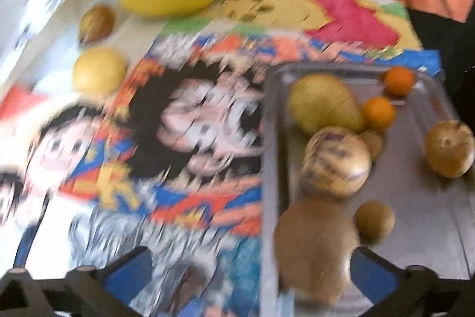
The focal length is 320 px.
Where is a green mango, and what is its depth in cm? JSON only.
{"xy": [322, 102], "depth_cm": 24.8}
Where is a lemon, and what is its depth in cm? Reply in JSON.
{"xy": [99, 71], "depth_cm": 29.0}
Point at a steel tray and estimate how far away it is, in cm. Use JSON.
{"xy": [440, 218], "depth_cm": 23.2}
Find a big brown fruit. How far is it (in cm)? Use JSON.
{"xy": [312, 253], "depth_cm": 17.6}
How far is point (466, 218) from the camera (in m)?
0.229
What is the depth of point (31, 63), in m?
0.322
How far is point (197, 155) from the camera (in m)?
0.270
